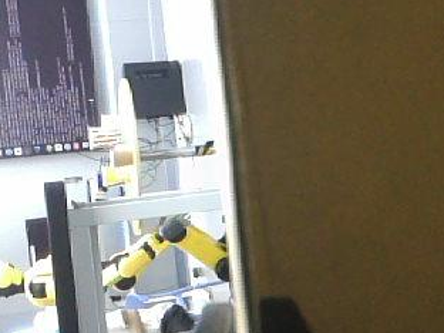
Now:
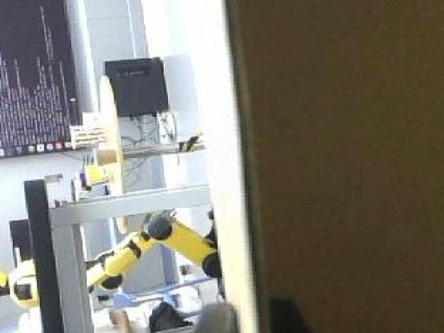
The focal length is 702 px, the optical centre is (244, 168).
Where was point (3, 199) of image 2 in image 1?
[20, 198]
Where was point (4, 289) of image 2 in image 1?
[20, 287]
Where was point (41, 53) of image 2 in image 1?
[62, 54]
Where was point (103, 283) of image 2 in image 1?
[116, 284]
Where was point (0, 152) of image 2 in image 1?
[19, 151]
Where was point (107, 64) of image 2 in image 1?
[126, 66]
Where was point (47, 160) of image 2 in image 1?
[65, 160]
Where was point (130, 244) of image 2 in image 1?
[144, 245]
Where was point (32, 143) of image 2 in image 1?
[50, 142]
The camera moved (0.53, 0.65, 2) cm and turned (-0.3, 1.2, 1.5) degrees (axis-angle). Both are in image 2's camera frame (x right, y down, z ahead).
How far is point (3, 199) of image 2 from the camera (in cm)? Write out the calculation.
Same point in image 1: (20, 198)
Lens distortion: small
Without the rotation = (20, 198) rotated by (0.3, -1.2, -1.5) degrees = (5, 201)
Shift in x = 5 − 3 = 2 px, too small to triangulate
Estimated depth ≈ 548.6 cm
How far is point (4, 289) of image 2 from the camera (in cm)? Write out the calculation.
Same point in image 1: (20, 287)
Lens distortion: small
Without the rotation = (20, 287) rotated by (0.3, -1.2, -1.5) degrees = (7, 290)
Shift in x = 7 − 4 = 3 px, too small to triangulate
Estimated depth ≈ 359.8 cm
